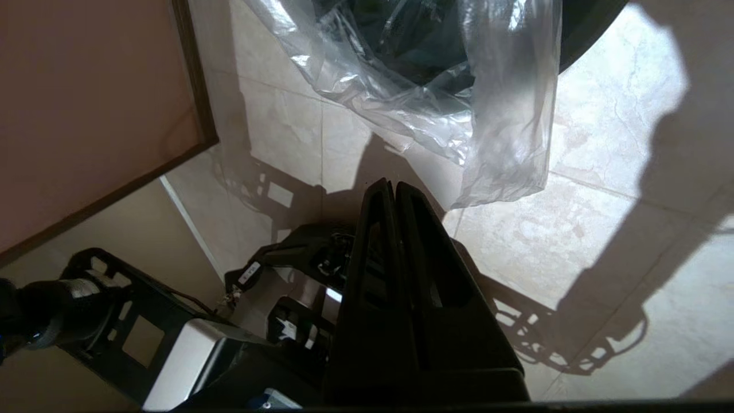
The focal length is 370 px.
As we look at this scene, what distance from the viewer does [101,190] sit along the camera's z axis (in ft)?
2.301

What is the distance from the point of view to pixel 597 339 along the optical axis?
0.700 metres

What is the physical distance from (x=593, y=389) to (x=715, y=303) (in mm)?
322

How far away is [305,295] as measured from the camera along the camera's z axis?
629 mm

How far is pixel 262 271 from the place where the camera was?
63.2cm

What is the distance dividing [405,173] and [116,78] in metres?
0.543

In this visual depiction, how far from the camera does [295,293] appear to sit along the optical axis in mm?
641

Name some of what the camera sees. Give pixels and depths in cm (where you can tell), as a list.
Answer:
- bag [504,143]
- pale floor tiles [573,240]: 61.4 cm

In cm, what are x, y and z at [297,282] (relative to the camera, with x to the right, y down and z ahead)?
(-11.6, 12.3, 61.7)

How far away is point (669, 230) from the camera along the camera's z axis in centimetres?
53.4

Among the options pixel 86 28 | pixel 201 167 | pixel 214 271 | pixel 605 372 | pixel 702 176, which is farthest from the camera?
pixel 214 271

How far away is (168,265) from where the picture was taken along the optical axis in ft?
4.039

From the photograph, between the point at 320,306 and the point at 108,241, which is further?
the point at 108,241

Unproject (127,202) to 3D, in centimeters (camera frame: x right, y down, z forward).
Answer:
(-67.6, -1.6, 103.5)

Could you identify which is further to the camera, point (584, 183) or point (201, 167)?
point (201, 167)

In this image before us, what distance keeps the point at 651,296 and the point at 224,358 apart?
674 mm

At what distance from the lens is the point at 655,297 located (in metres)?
0.600

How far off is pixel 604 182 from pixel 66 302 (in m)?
0.761
